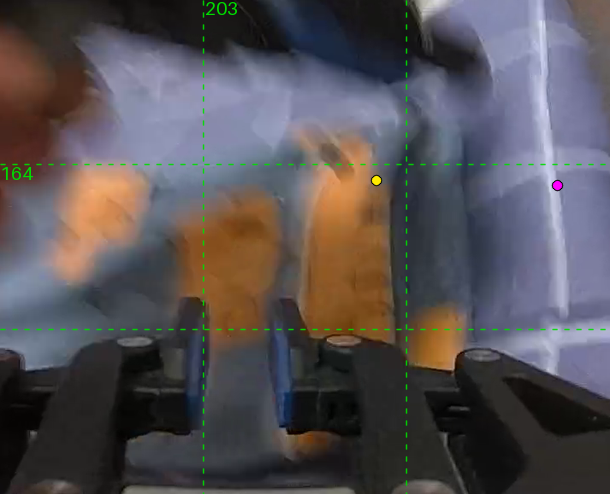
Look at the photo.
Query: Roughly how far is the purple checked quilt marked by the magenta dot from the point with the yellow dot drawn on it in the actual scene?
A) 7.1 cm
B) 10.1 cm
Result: A)
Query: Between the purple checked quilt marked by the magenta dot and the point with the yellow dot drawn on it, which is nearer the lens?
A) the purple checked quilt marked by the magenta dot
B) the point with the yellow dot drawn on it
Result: A)
